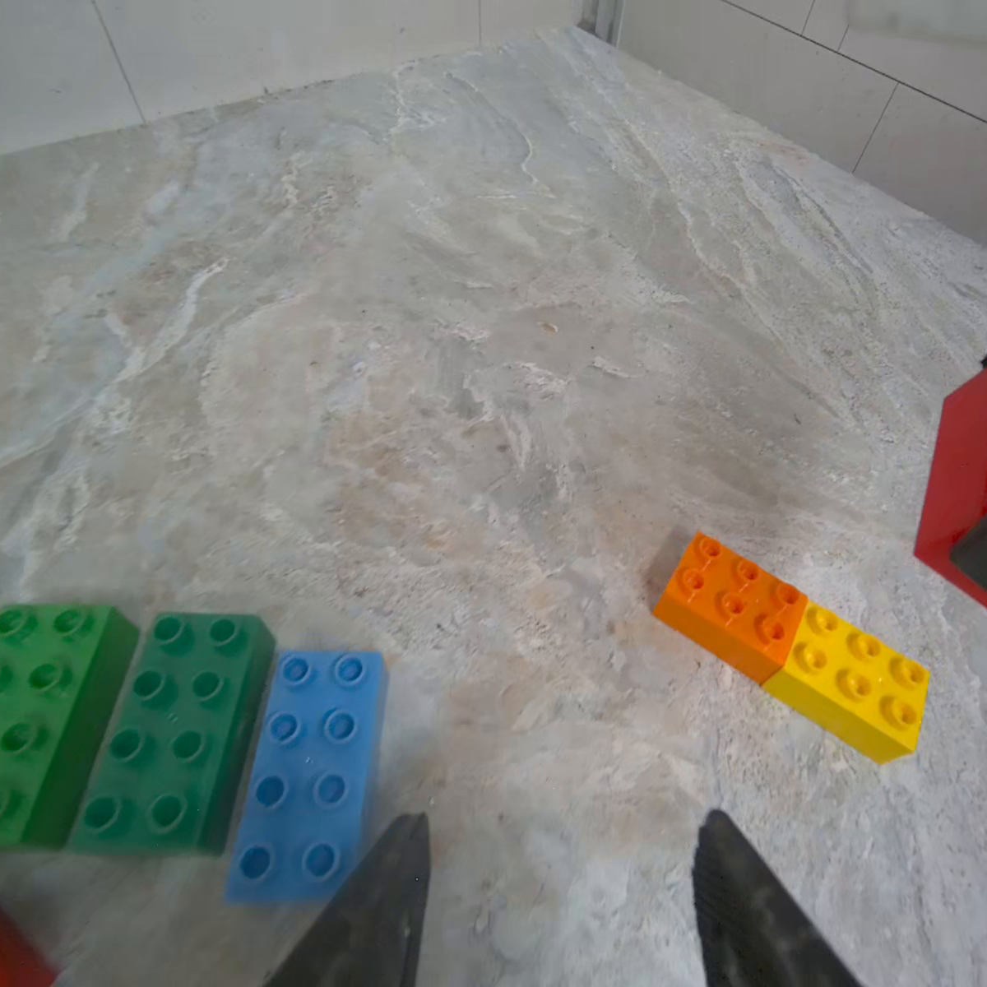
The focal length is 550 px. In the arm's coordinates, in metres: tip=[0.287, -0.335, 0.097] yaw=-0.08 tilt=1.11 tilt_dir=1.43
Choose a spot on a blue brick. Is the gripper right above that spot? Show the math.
Blue brick: pixel (312, 770)
Where the gripper would land: (532, 880)
Offset right in the picture ≈ -0.063 m
Offset up in the picture ≈ 0.022 m
Picture right, in the arm's axes = (cos(yaw), sin(yaw)) = (cos(-0.08), sin(-0.08)) = (0.997, -0.080)
Picture up, in the arm's axes = (-sin(yaw), cos(yaw)) = (0.080, 0.997)
Move = offset right * picture right + offset up * picture up = -0.063 * (0.997, -0.080) + 0.022 * (0.080, 0.997) = (-0.061, 0.027) m
Goal = tip + move = (0.287, -0.335) + (-0.061, 0.027) = (0.226, -0.308) m
Distance to move = sqrt((-0.061)^2 + 0.027^2) = 0.067 m
Lined up (within 0.02 m)? 0.067 >= 0.02, so no
